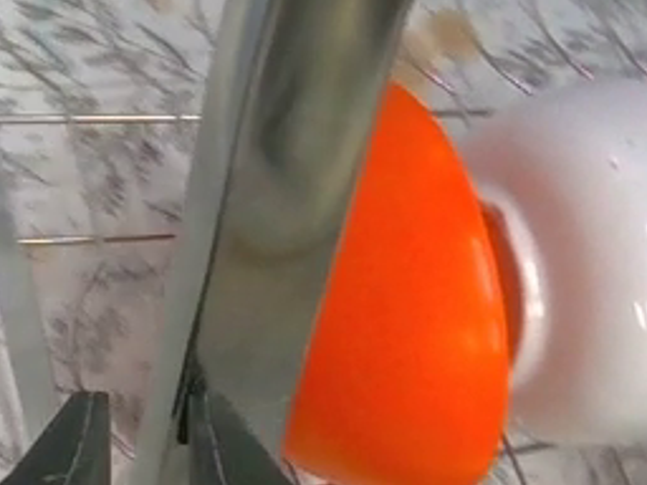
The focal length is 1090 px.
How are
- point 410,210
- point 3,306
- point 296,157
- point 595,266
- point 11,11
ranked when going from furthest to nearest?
point 11,11
point 3,306
point 595,266
point 410,210
point 296,157

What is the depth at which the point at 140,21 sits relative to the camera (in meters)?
0.418

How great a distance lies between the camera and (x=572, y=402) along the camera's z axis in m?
0.303

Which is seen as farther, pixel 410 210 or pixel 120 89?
pixel 120 89

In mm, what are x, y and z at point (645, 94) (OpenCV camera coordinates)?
(85, -39, 306)

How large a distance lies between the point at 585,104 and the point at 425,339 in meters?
0.091

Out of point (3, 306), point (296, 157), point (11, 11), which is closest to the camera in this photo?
point (296, 157)

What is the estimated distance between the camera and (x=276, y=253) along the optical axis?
0.141 meters

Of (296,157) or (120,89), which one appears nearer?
(296,157)

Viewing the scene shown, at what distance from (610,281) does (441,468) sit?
0.067 m

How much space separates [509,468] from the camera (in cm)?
39.8

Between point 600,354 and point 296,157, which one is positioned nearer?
point 296,157

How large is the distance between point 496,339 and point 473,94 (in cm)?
25.4

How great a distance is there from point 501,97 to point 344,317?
268mm

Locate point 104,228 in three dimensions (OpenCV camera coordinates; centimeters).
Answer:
(-7.5, -0.5, 36.7)

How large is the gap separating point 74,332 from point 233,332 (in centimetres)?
20.7

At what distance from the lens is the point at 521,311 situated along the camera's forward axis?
11.43 inches

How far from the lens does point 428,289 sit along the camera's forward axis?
0.807 ft

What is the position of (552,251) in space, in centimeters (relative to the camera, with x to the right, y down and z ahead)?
(5.7, 0.2, 29.0)

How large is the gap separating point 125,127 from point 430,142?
166 mm

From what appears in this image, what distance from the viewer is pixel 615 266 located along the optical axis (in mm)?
286

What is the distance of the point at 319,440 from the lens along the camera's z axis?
26.9 centimetres

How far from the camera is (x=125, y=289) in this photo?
1.177 ft
